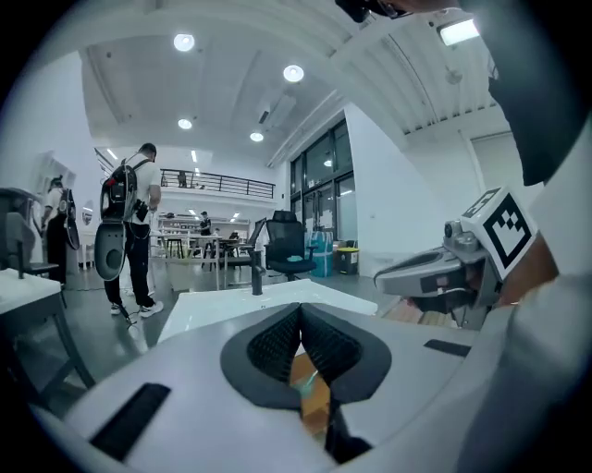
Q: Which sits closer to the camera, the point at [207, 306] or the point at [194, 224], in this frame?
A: the point at [207, 306]
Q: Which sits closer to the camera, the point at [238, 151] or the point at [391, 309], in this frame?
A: the point at [391, 309]
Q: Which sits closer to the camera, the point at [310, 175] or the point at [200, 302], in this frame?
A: the point at [200, 302]
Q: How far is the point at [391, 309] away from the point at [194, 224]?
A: ~6.69 m
